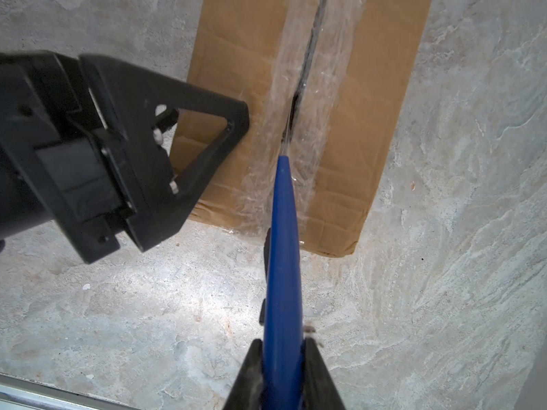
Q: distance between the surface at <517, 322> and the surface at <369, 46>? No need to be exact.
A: Somewhere around 486 mm.
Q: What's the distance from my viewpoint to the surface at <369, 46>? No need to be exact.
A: About 148 mm.
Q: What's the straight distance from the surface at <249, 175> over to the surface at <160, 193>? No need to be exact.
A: roughly 58 mm
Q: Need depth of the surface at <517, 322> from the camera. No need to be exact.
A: Looks like 359 mm.
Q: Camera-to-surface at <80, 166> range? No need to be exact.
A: It's roughly 81 mm from the lens.
